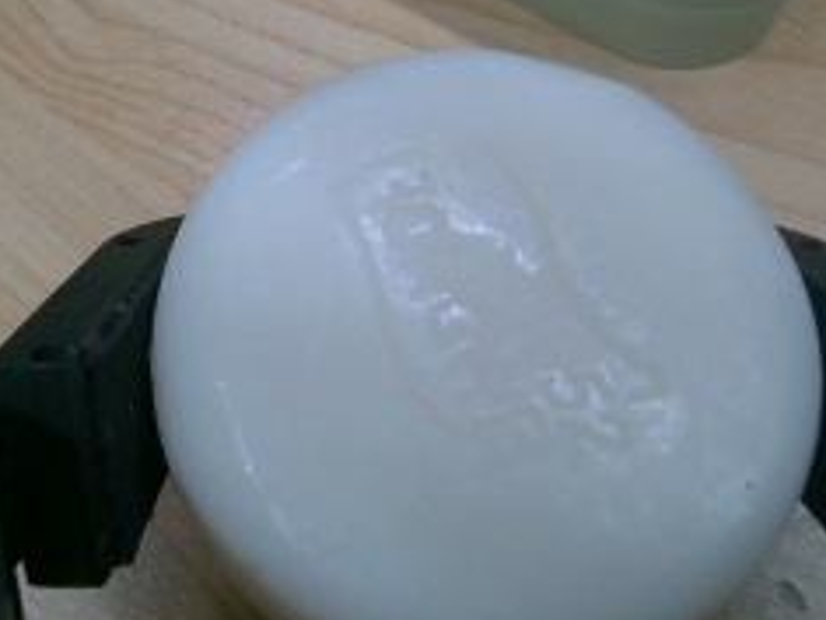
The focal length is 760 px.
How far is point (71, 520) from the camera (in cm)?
6.6
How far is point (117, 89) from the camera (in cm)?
12.6
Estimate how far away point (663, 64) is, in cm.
12.6
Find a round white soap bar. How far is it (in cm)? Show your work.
Position in the image: (484, 341)
Opposite edges: (155, 357), (817, 357)
Size in pixels = 817 − 155 = 662 px
Actual size ≈ 6.1 cm
Depth = focal length × actual size ÷ size in pixels = 760 × 6.1 ÷ 662 = 7.0 cm
